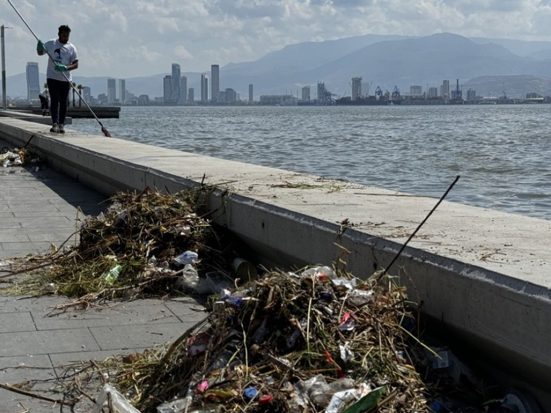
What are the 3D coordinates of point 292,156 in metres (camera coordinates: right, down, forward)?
(0.57, -1.70, 28.34)

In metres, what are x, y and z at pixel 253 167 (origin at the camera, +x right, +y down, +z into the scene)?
(-0.20, -0.35, 7.66)

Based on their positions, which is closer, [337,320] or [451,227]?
[337,320]

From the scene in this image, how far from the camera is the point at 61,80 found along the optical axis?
41.3 feet

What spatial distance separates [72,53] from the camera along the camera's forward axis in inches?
500

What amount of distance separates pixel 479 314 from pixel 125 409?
4.28ft

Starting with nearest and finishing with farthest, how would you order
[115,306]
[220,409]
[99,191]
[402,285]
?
[220,409] < [402,285] < [115,306] < [99,191]

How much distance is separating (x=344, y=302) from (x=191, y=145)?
1216 inches

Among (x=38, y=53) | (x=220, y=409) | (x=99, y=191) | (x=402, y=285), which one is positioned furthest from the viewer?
(x=38, y=53)

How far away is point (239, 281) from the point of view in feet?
16.5

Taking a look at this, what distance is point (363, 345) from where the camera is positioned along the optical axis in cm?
308

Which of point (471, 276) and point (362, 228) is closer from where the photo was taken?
point (471, 276)

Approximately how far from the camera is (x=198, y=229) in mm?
5418

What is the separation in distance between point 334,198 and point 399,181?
15.7m

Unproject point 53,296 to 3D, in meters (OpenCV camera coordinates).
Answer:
(-1.35, 0.55, 5.05)

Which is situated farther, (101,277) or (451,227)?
(101,277)

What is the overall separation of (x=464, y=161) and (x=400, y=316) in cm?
2365

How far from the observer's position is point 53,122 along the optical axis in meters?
14.3

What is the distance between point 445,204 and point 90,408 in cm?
246

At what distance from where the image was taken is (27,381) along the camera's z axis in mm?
3526

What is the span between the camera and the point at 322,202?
489 cm

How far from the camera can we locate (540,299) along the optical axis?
2.71m

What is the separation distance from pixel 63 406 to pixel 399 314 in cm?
136
